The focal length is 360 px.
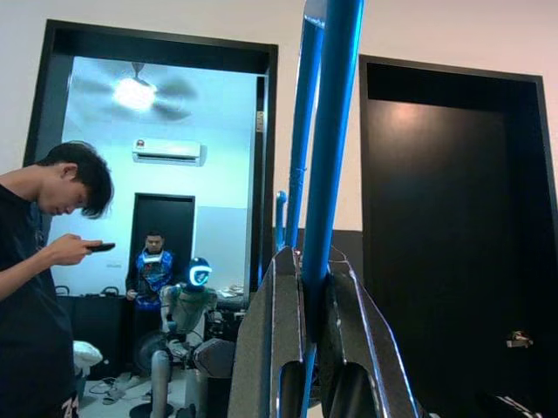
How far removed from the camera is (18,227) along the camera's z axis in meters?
0.870

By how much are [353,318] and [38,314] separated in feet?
3.371

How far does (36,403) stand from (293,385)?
3.544ft

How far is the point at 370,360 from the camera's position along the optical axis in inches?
2.58

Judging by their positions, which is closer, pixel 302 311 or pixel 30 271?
pixel 302 311

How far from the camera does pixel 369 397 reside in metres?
0.062

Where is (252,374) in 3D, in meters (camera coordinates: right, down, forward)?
(-0.005, 0.031, 0.065)

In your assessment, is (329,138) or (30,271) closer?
(329,138)

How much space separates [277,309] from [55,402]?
1081 mm

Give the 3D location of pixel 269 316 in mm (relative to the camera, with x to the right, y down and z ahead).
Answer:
(-2, 23, 74)

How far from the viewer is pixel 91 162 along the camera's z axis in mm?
996

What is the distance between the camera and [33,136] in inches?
47.40

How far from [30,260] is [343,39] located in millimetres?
1018

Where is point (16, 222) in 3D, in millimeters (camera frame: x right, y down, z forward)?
(-650, 36, 866)

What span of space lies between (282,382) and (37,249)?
1.080m

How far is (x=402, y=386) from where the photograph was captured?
0.063m

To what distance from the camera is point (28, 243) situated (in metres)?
0.892

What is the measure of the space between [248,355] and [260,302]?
13 millimetres

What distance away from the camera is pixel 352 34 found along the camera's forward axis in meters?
0.065

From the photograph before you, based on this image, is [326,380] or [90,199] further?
[90,199]

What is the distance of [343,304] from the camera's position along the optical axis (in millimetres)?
76
